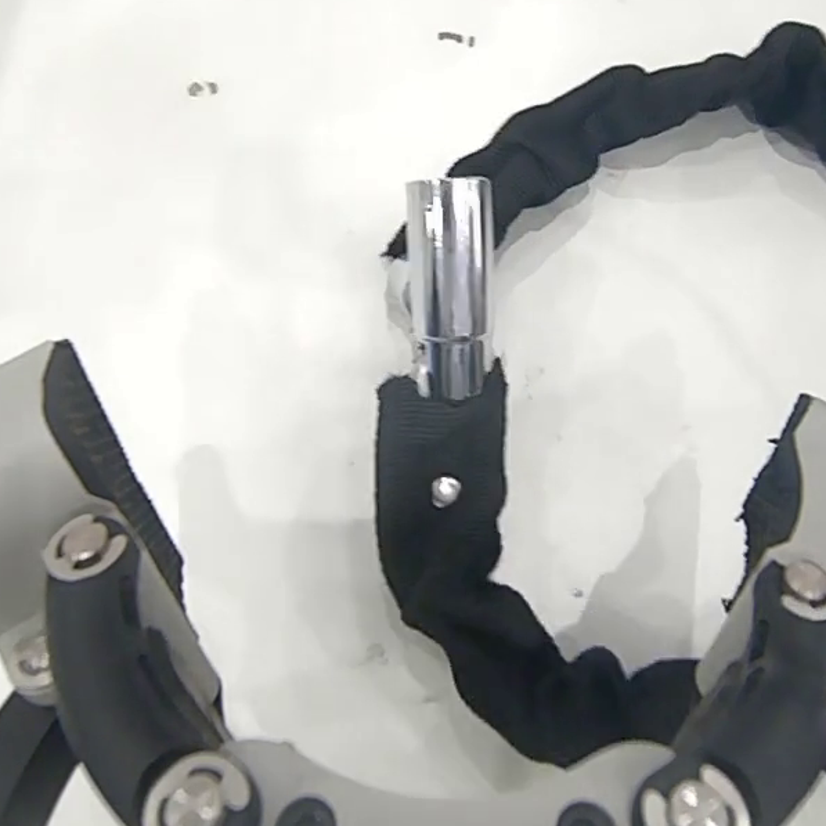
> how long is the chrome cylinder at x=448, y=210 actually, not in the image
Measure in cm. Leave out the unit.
4.6
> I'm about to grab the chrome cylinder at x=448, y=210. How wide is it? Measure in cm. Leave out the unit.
1.7
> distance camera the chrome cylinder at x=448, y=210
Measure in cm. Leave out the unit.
13.1
